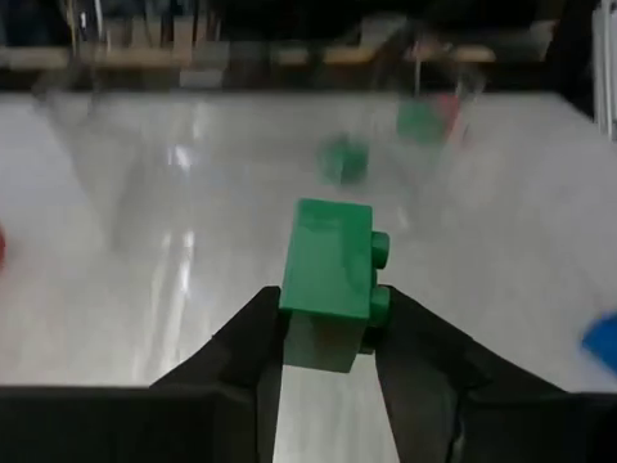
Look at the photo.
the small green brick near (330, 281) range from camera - 9.1cm
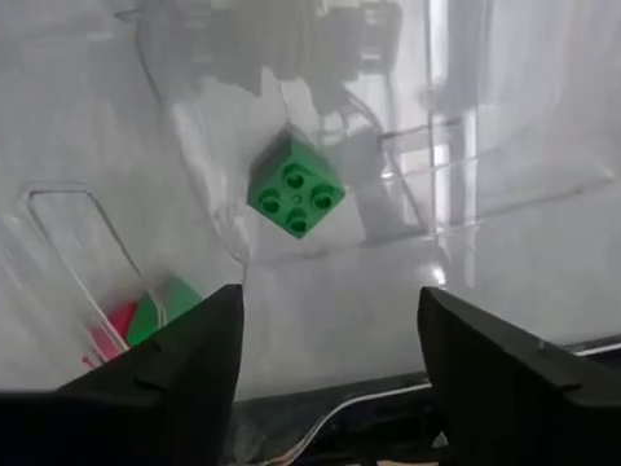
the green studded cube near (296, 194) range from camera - 19.2cm
